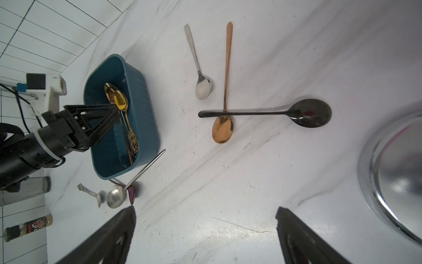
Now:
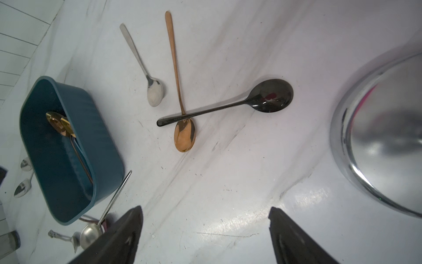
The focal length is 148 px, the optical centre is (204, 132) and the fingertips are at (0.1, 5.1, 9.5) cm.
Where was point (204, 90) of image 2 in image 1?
[248, 95]
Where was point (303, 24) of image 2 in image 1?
[354, 56]
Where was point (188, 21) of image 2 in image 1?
[246, 34]
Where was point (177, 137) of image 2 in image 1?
[216, 129]
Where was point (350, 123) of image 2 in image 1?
[381, 154]
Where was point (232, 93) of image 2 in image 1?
[273, 103]
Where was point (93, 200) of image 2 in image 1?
[134, 164]
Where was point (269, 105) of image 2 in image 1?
[305, 121]
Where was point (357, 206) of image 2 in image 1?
[374, 230]
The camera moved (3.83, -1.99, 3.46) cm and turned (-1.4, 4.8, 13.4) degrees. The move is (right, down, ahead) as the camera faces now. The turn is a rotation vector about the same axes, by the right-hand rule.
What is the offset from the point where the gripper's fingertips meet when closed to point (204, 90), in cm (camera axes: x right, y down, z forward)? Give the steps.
In image 1: (248, 95)
Lens distortion: small
Corrected for the turn = (248, 95) rotated by (1.4, -4.8, -13.4) degrees = (225, 84)
Shift in x = 225 − 204 = 21 px
Pixels from centre = 225 − 204 = 21 px
Depth = (focal length × move right − pixels from centre × move ahead) / shift = (148 × 3.83 − 21 × 3.46) / 21 = (566.84 − 72.66) / 21 = 494.18 / 21 = 23.5 cm
Right of the camera ≈ -0.1 cm
Down from the camera ≈ -6.1 cm
Offset = (right, down, depth) − fingertips = (-0.1, -6.1, 23.5) − (0.1, 5.1, 9.5) = (-0.2, -11.2, 14.0) cm
Between the fingers? no
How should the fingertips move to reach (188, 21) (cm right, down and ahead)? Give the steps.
In image 1: (246, 34)
Lens distortion: small, but non-square pixels can throw off triangulation
Depth ≈ 22.9 cm
Right of the camera ≈ -2.6 cm
Down from the camera ≈ -15.9 cm
Offset = (right, down, depth) − fingertips = (-2.6, -15.9, 22.9) − (0.1, 5.1, 9.5) = (-2.7, -21.0, 13.4) cm
Between the fingers? no
